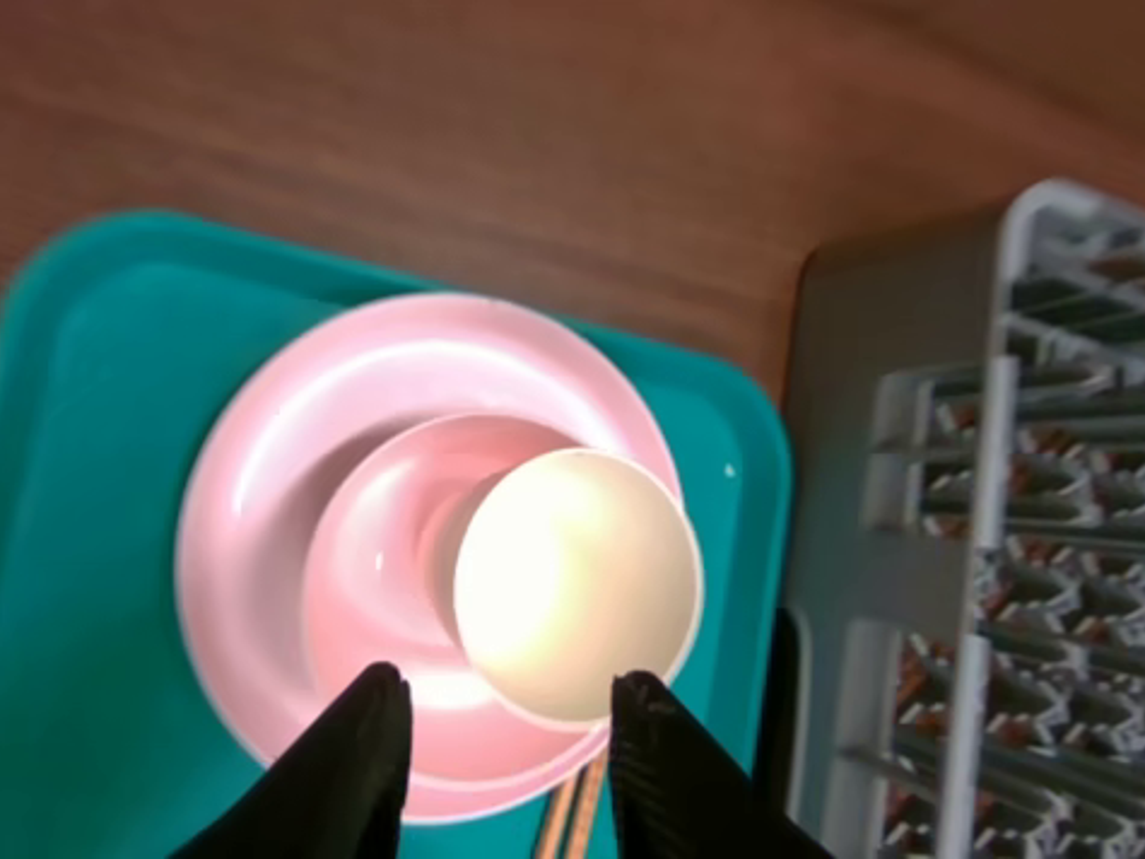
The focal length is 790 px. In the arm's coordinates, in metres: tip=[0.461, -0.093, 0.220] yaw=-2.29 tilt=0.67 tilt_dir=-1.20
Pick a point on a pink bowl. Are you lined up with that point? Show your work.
Pink bowl: at (384, 544)
Going straight down, the gripper lands at: (323, 586)
Gap right in the image ≈ 0.021 m
Gap up in the image ≈ 0.014 m
Image right, in the arm's axes = (cos(yaw), sin(yaw)) = (cos(-2.29), sin(-2.29)) = (-0.659, -0.752)
Image up, in the arm's axes = (-sin(yaw), cos(yaw)) = (0.752, -0.659)
Move = gap right × image right + gap up × image up = 0.021 × (-0.659, -0.752) + 0.014 × (0.752, -0.659) = (-0.003, -0.025) m
Target = tip + move = (0.461, -0.093) + (-0.003, -0.025) = (0.458, -0.118) m
Length of the move = √((-0.003)² + (-0.025)²) = 0.025 m
Lined up (within 0.02 m)? 0.025 ≥ 0.02, so no
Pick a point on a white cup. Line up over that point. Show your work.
White cup: at (577, 570)
Going straight down, the gripper lands at: (323, 586)
Gap right in the image ≈ 0.097 m
Gap up in the image ≈ 0.004 m
Image right, in the arm's axes = (cos(yaw), sin(yaw)) = (cos(-2.29), sin(-2.29)) = (-0.659, -0.752)
Image up, in the arm's axes = (-sin(yaw), cos(yaw)) = (0.752, -0.659)
Move = gap right × image right + gap up × image up = 0.097 × (-0.659, -0.752) + 0.004 × (0.752, -0.659) = (-0.061, -0.076) m
Target = tip + move = (0.461, -0.093) + (-0.061, -0.076) = (0.400, -0.169) m
Length of the move = √((-0.061)² + (-0.076)²) = 0.097 m
Already lined up (within 0.02 m)? 0.097 ≥ 0.02, so no
